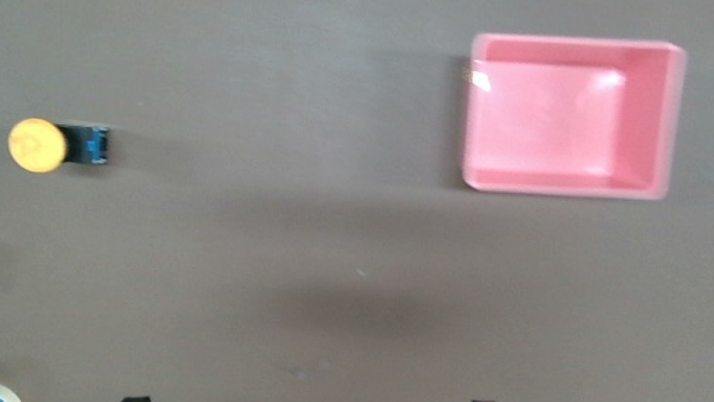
Question: Would swinging the camera right bring the pink box at pixel (569,115) closer to the middle of the image?
Answer: Yes

Question: If the two vertical halves of the frame changed places, would the part of the pink box at pixel (569,115) be found to the right of the centre line?
Answer: No

Question: Which side of the yellow button at pixel (36,143) would you tap to send it toward the middle of the picture, left or right?
Answer: Left

Question: Which side border of the image, left or right, has more space between it and the yellow button at pixel (36,143)?
Answer: Right

